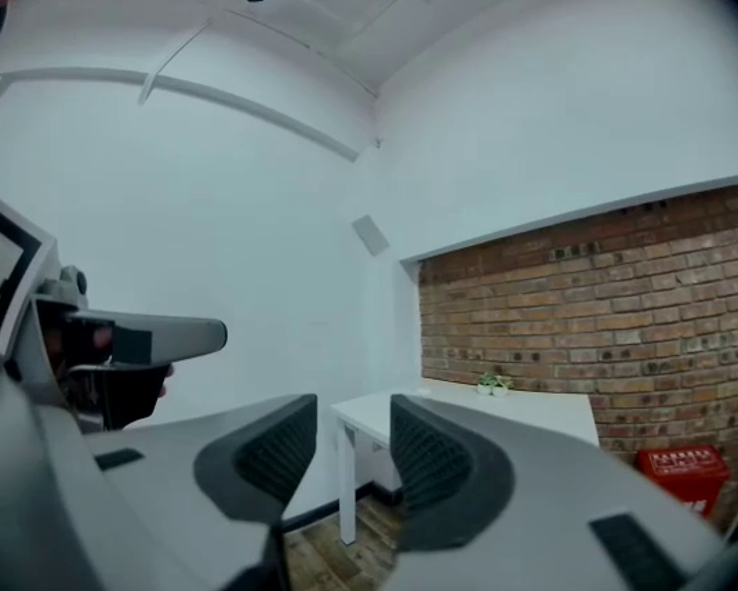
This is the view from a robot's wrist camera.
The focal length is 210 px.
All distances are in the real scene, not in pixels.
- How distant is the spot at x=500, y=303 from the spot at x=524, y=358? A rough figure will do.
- 262 mm.
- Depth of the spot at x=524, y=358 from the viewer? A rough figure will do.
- 763 mm.
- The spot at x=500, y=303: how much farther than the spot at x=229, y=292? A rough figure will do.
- 183 mm.
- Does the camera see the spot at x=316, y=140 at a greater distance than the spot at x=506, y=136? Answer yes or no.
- Yes.
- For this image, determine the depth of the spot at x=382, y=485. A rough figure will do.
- 885 mm.
